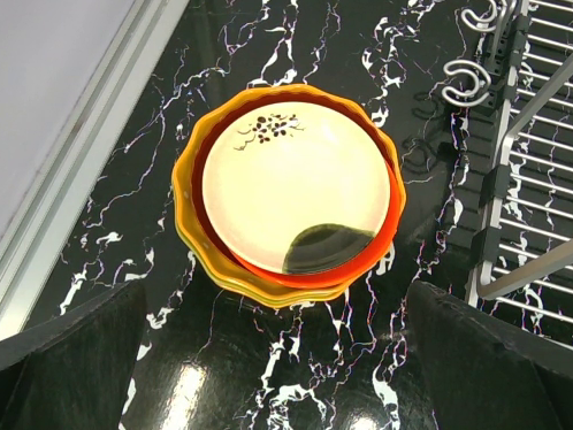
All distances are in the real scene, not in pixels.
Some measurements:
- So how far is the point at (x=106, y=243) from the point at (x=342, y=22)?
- Around 355 millimetres, point to point.
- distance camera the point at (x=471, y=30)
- 526 millimetres.
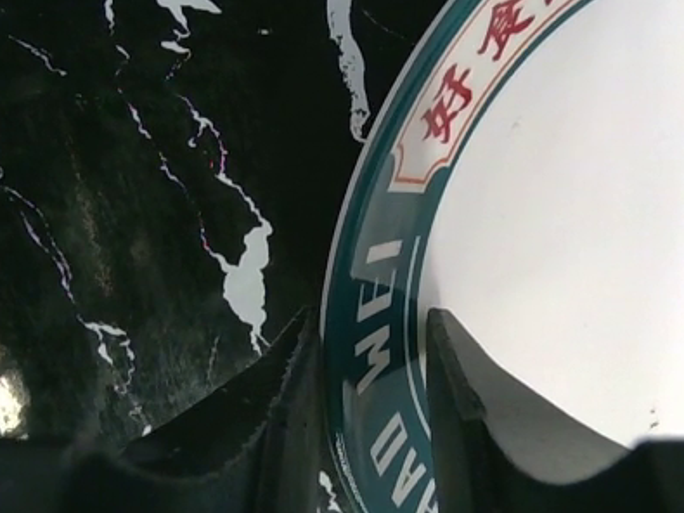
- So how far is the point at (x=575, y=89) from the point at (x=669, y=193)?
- Around 48 millimetres, point to point.
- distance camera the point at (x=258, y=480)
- 70 millimetres.
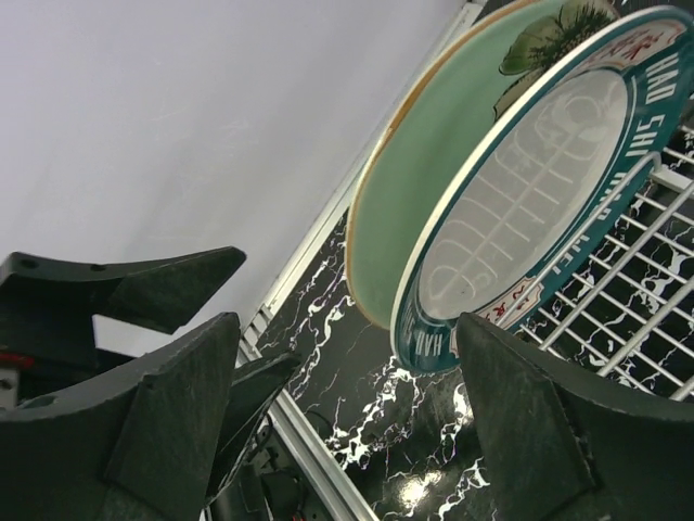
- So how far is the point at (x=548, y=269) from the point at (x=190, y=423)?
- Around 253 millimetres, point to point.
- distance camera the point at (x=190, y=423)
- 104 millimetres.
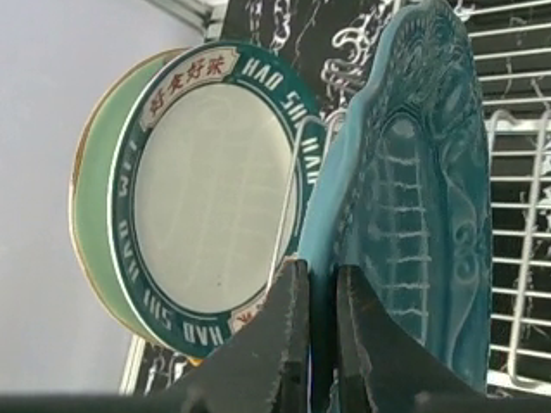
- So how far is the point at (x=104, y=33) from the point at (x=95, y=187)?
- Around 591 millimetres, point to point.
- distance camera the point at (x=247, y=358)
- 91 millimetres.
